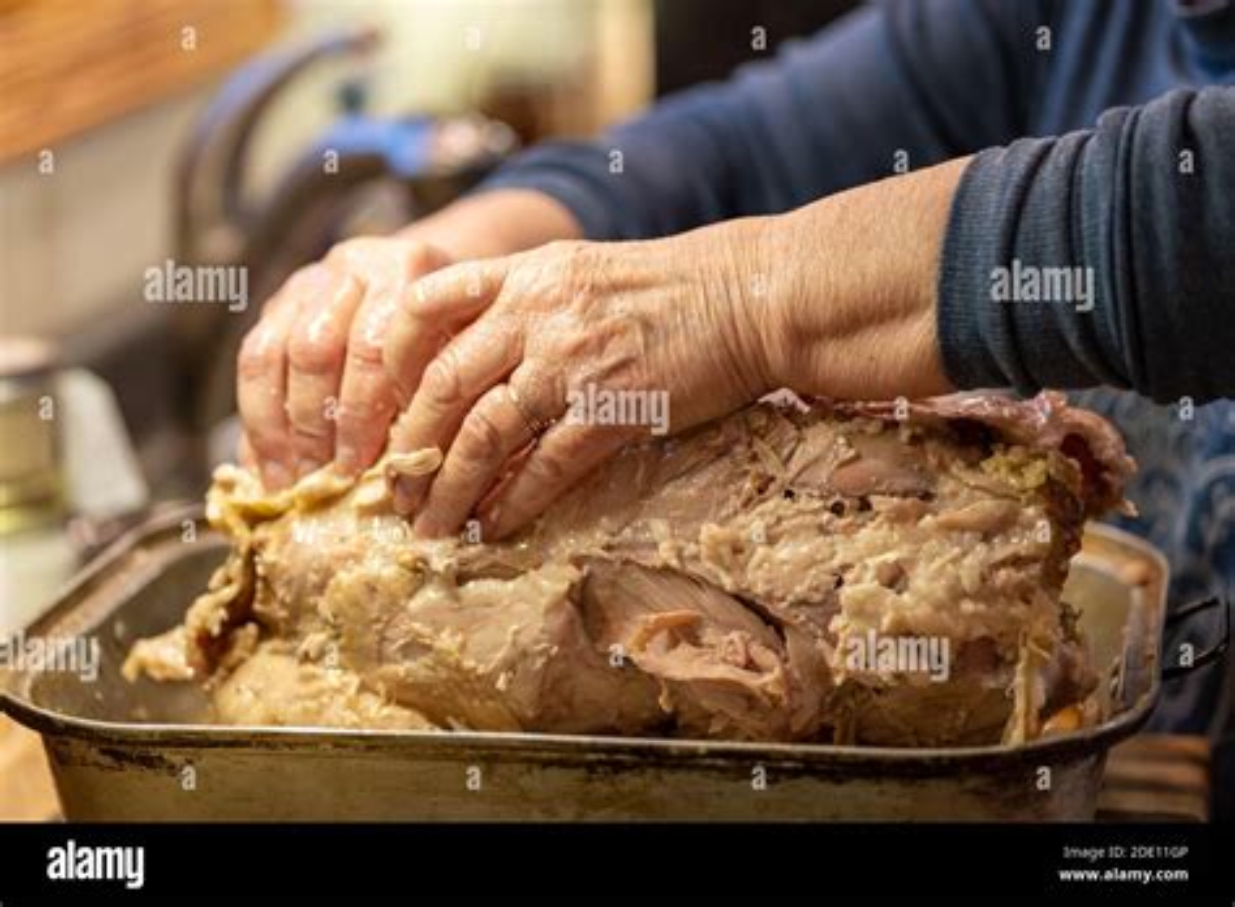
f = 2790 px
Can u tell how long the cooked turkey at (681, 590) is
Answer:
0.360 m
